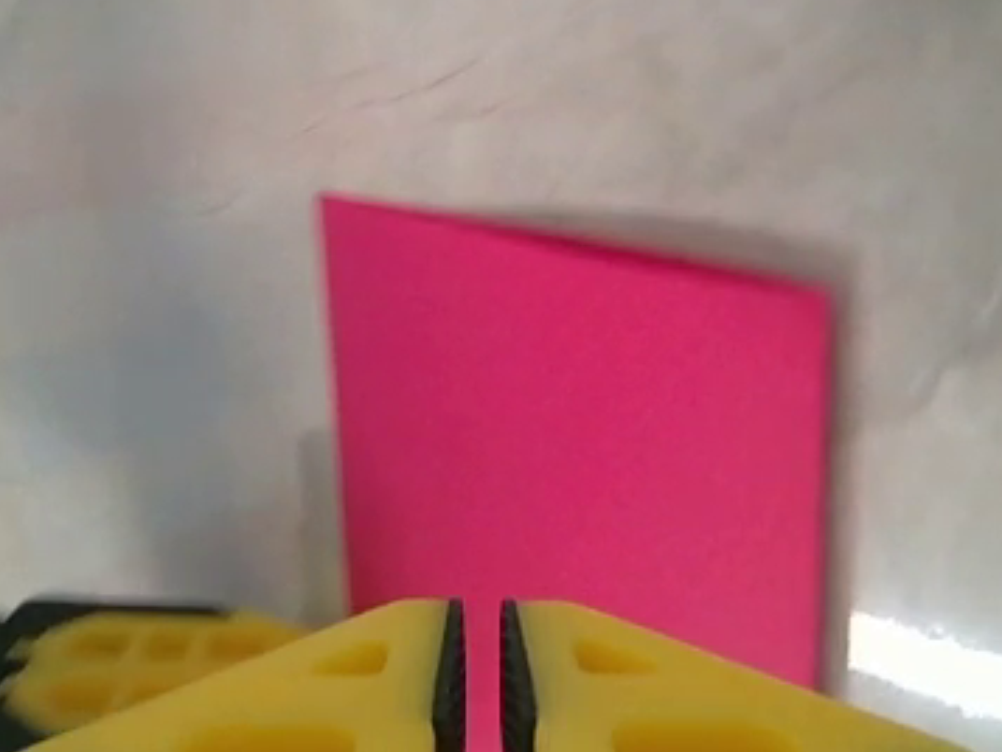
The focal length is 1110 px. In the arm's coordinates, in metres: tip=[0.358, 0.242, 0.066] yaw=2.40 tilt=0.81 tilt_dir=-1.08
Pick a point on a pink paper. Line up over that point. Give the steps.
Pink paper: pixel (579, 419)
Going straight down, the gripper lands at: (797, 468)
Gap right in the image ~ -0.033 m
Gap up in the image ~ -0.003 m
Image right, in the arm's axes = (cos(yaw), sin(yaw)) = (cos(2.40), sin(2.40)) = (-0.737, 0.675)
Image up, in the arm's axes = (-sin(yaw), cos(yaw)) = (-0.675, -0.737)
Move = gap right * image right + gap up * image up = -0.033 * (-0.737, 0.675) + (-0.003) * (-0.675, -0.737) = (0.026, -0.020) m
Target = tip + move = (0.358, 0.242) + (0.026, -0.020) = (0.384, 0.222) m
Length of the move = sqrt(0.026**2 + (-0.020)**2) = 0.033 m
Already lined up (within 0.02 m)? 0.033 >= 0.02, so no
